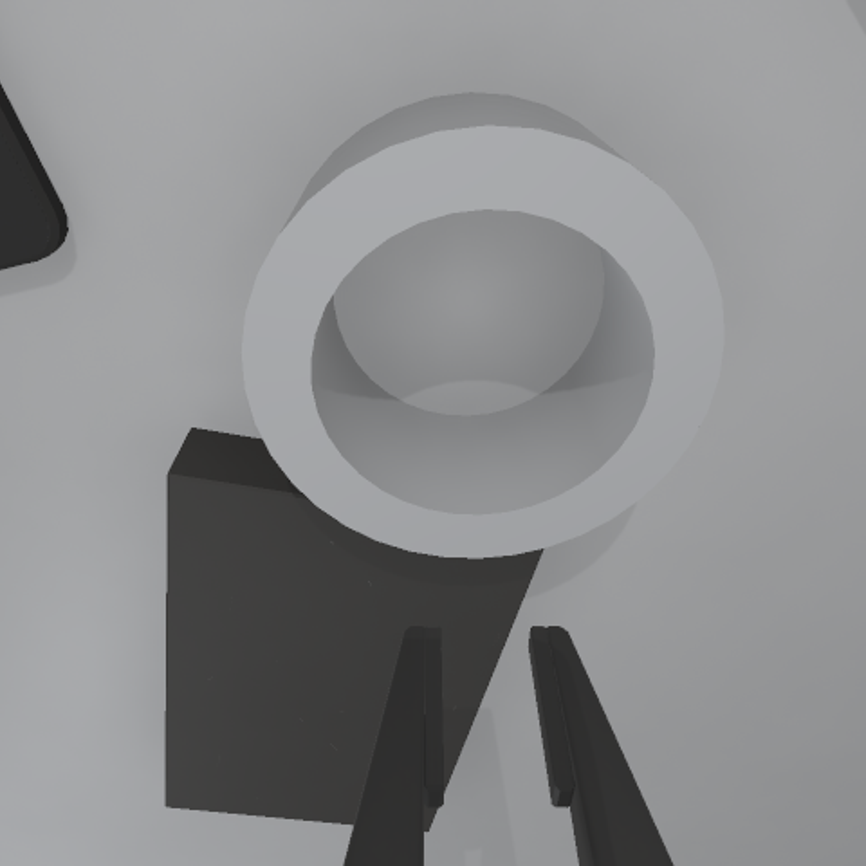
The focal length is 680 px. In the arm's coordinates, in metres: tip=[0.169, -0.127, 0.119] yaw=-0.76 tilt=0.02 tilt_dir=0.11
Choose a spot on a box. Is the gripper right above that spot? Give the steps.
Box: at (304, 637)
Going straight down, the gripper lands at: (451, 313)
Gap right in the image ≈ -0.049 m
Gap up in the image ≈ -0.106 m
Image right, in the arm's axes = (cos(yaw), sin(yaw)) = (cos(-0.76), sin(-0.76)) = (0.725, -0.689)
Image up, in the arm's axes = (-sin(yaw), cos(yaw)) = (0.689, 0.725)
Move = gap right * image right + gap up * image up = -0.049 * (0.725, -0.689) + (-0.106) * (0.689, 0.725) = (-0.109, -0.043) m
Goal = tip + move = (0.169, -0.127) + (-0.109, -0.043) = (0.060, -0.170) m
Distance to move = sqrt((-0.109)^2 + (-0.043)^2) = 0.117 m
Lined up (within 0.02 m)? 0.117 >= 0.02, so no
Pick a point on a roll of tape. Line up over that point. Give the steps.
Roll of tape: at (524, 448)
Going straight down, the gripper lands at: (451, 313)
Gap right in the image ≈ 0.020 m
Gap up in the image ≈ -0.031 m
Image right, in the arm's axes = (cos(yaw), sin(yaw)) = (cos(-0.76), sin(-0.76)) = (0.725, -0.689)
Image up, in the arm's axes = (-sin(yaw), cos(yaw)) = (0.689, 0.725)
Move = gap right * image right + gap up * image up = 0.020 * (0.725, -0.689) + (-0.031) * (0.689, 0.725) = (-0.007, -0.036) m
Goal = tip + move = (0.169, -0.127) + (-0.007, -0.036) = (0.162, -0.163) m
Distance to move = sqrt((-0.007)^2 + (-0.036)^2) = 0.037 m
Lined up to begin with (within 0.02 m)? 0.037 >= 0.02, so no
